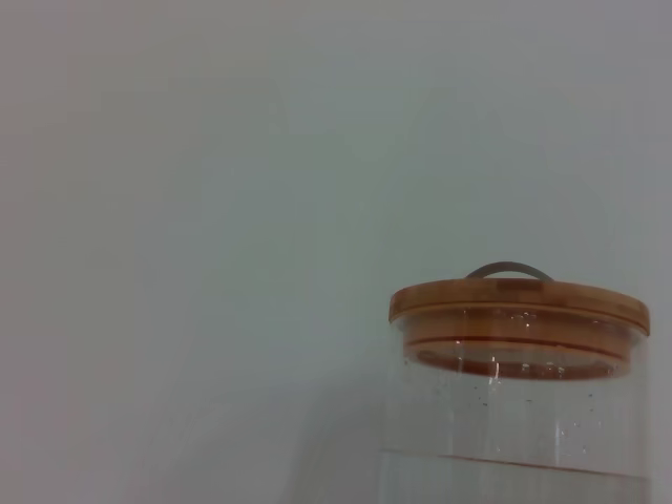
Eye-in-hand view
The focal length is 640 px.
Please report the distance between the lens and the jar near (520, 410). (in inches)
13.1 in
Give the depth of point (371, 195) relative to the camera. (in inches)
20.1 in
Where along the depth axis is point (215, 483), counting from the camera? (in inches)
17.5 in
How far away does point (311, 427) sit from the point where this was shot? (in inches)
18.1 in
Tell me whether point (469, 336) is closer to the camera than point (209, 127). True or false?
True
